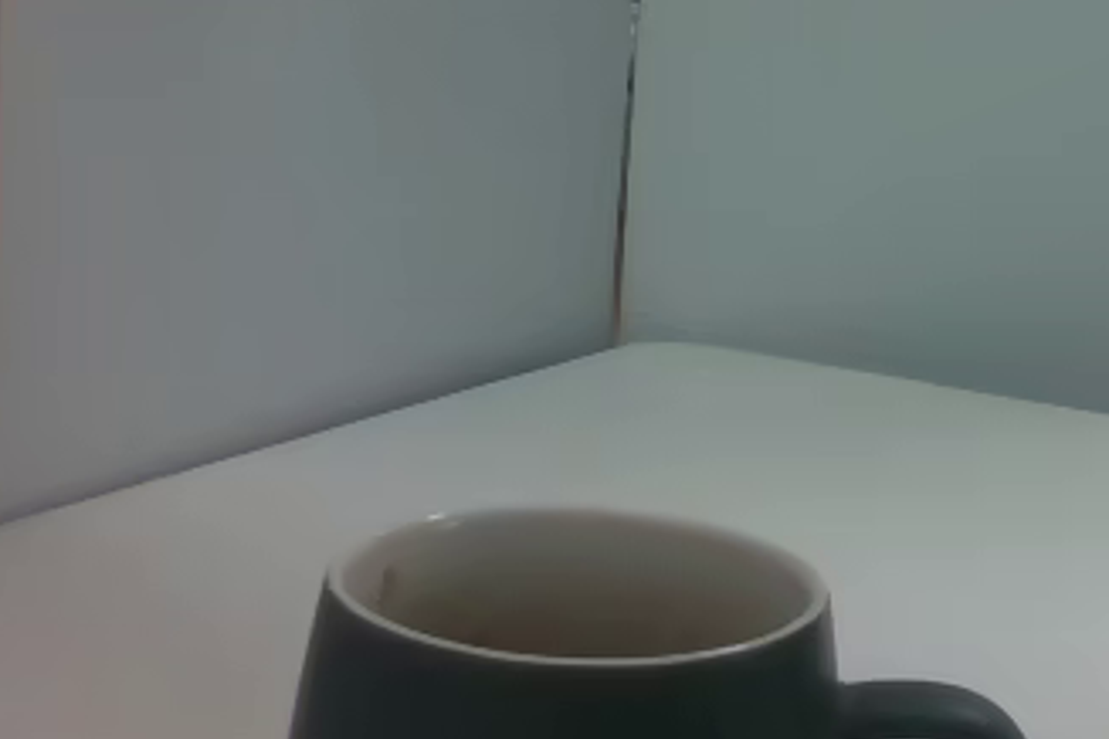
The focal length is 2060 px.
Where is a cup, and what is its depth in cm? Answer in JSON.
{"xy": [612, 716], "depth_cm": 28.8}
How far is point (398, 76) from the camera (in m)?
0.78
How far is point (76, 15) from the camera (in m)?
0.63
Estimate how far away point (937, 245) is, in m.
0.92
